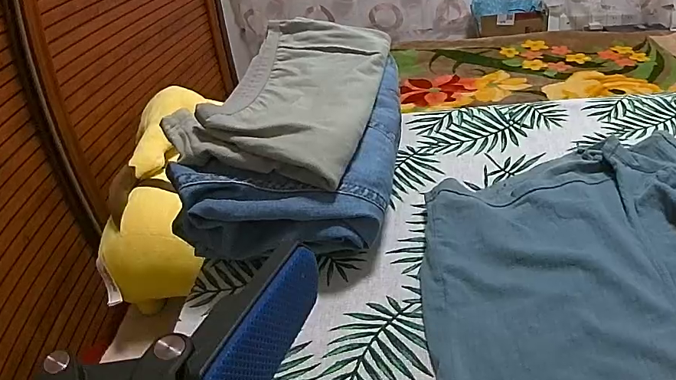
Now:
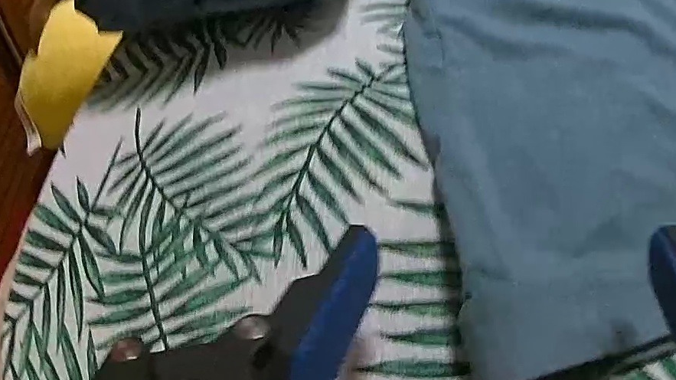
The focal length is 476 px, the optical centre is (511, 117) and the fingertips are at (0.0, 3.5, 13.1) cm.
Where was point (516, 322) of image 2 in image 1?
out of view
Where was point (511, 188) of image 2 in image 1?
out of view
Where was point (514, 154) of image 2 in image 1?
[488, 369]
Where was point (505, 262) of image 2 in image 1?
out of view
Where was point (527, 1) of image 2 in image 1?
[509, 249]
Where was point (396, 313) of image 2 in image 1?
out of view
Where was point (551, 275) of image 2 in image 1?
out of view
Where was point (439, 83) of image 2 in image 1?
[442, 319]
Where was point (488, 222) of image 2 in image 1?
out of view
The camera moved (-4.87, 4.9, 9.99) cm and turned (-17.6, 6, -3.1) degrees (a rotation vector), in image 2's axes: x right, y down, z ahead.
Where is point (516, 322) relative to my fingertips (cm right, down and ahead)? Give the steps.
In image 1: out of view, so can't triangulate
Estimated depth ≈ 12.5 cm
Right of the camera ≈ 0.1 cm
Down from the camera ≈ 5.8 cm
From the fingertips = (right, down, depth) - fingertips = (0.1, 5.8, 12.5) - (0.0, 3.5, 13.1) = (0.1, 2.3, -0.6) cm
Would closing now pinch that exact spot? no
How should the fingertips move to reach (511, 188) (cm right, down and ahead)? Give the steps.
In image 1: out of view, so can't triangulate
Estimated depth ≈ 16.3 cm
Right of the camera = (x - centre x) * depth / focal length = (511 - 511) * 16.3 / 476 = 0.0 cm
Down from the camera = (y - centre y) * depth / focal length = (188 - 117) * 16.3 / 476 = 2.4 cm
From the fingertips = (right, down, depth) - fingertips = (0.0, 2.4, 16.3) - (0.0, 3.5, 13.1) = (0.0, -1.1, 3.2) cm
Would closing now pinch that exact spot? no
